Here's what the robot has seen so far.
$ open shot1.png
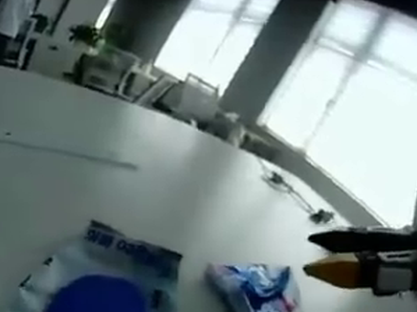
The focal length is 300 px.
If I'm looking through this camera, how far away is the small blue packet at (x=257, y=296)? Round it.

approximately 30 centimeters

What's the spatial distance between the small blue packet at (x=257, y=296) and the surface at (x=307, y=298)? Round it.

approximately 18 centimeters

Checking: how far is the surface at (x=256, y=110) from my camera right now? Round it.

approximately 303 centimeters

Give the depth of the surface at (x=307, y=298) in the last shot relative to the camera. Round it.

approximately 42 centimeters

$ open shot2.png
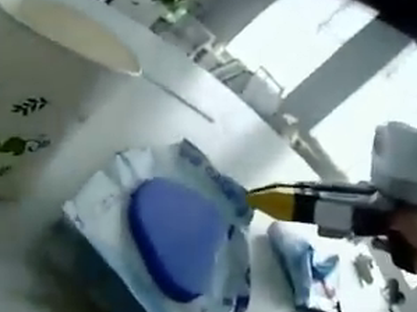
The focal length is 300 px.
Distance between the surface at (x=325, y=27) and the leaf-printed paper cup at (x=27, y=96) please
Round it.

approximately 401 centimeters

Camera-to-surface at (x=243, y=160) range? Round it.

approximately 48 centimeters

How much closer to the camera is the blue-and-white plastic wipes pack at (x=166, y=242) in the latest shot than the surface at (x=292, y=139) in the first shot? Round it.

253 centimeters

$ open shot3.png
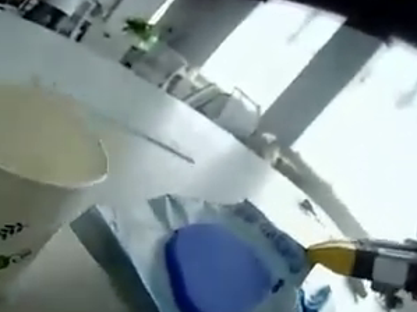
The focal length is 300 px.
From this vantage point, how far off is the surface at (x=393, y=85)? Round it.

approximately 245 centimeters

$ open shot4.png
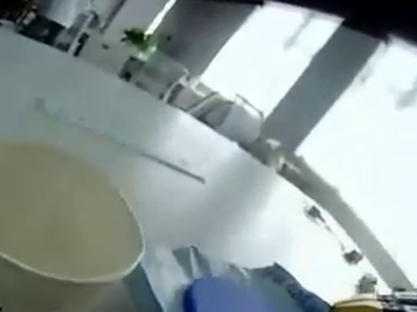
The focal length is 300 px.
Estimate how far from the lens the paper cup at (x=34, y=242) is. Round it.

approximately 11 centimeters

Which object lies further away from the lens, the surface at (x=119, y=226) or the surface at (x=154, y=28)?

the surface at (x=154, y=28)

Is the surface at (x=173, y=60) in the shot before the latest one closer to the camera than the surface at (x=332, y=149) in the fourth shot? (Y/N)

N

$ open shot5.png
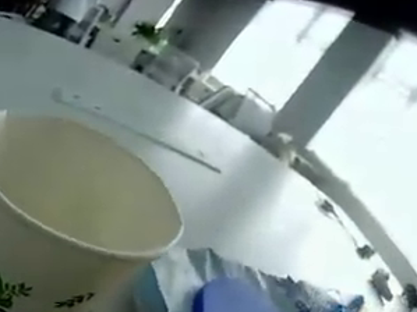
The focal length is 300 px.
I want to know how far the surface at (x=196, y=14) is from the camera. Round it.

approximately 559 centimeters

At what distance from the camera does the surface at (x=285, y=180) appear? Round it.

approximately 96 centimeters

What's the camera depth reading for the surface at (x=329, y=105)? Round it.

approximately 288 centimeters

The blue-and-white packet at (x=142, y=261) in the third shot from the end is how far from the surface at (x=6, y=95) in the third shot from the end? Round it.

approximately 12 centimeters

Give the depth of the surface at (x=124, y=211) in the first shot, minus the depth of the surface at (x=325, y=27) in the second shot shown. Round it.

-300 centimeters

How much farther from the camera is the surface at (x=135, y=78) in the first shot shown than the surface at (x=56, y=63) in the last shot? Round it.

276 centimeters

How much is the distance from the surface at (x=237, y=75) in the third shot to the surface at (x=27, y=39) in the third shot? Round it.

approximately 362 centimeters

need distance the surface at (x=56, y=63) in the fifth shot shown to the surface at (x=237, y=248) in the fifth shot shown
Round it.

approximately 46 centimeters

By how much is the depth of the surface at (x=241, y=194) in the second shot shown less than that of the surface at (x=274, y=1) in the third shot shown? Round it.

384 centimeters

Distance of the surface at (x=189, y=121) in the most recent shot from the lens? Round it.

approximately 71 centimeters

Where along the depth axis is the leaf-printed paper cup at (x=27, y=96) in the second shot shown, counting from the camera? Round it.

approximately 9 centimeters

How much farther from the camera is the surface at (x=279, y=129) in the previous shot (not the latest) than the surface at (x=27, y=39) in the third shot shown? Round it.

267 centimeters

